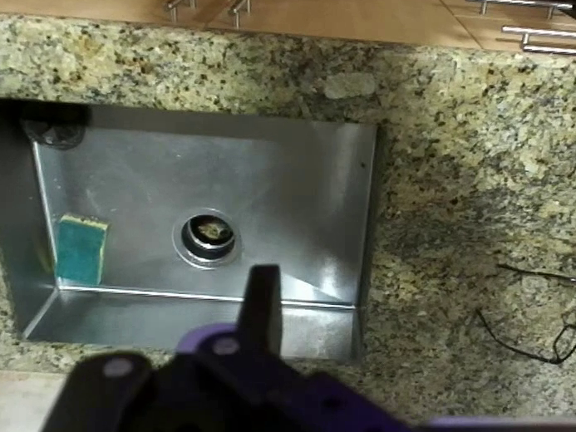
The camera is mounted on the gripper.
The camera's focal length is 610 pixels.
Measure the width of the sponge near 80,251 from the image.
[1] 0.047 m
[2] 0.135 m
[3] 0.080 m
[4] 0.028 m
[3] 0.080 m
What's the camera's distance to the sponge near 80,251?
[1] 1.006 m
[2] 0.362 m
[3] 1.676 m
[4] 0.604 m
[1] 1.006 m
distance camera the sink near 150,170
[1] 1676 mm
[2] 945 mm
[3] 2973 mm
[2] 945 mm
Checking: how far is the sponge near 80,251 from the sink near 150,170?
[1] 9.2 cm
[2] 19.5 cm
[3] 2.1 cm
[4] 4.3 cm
[2] 19.5 cm
